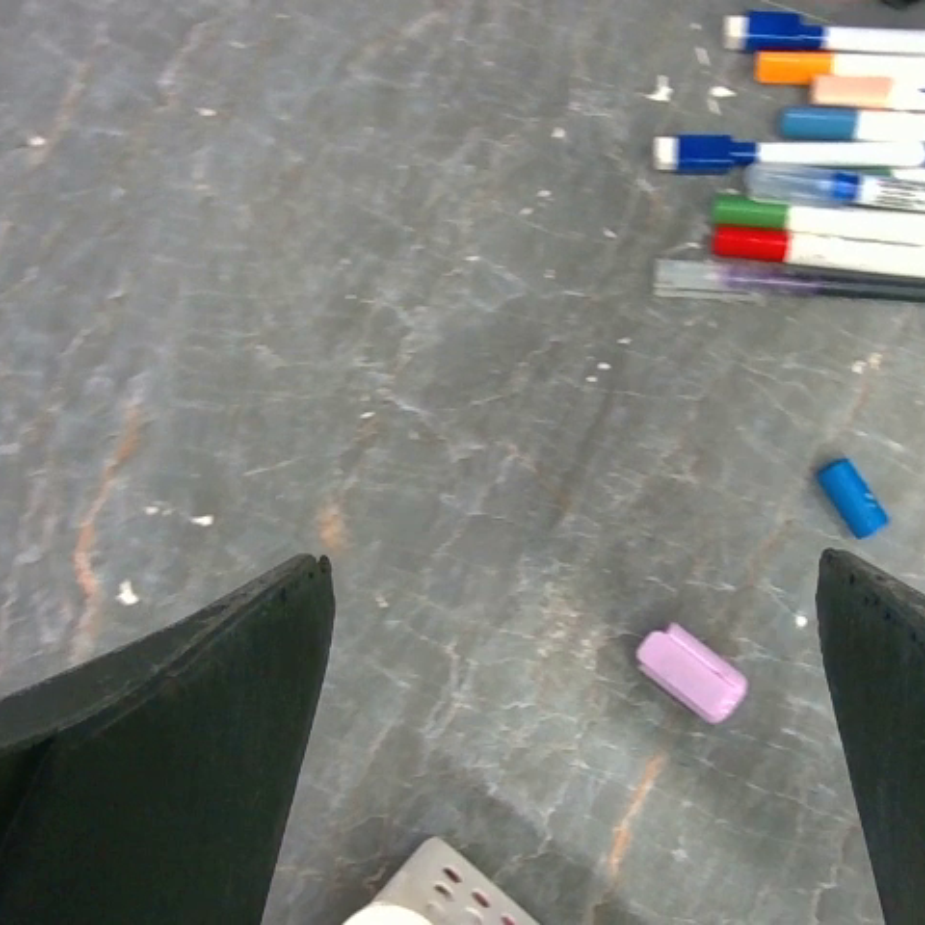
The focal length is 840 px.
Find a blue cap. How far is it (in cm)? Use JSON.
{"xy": [843, 486], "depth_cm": 32.6}
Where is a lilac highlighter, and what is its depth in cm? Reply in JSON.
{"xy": [679, 663], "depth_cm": 32.6}
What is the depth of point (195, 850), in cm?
9.6
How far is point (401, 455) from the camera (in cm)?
35.3
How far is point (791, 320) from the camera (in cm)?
34.2
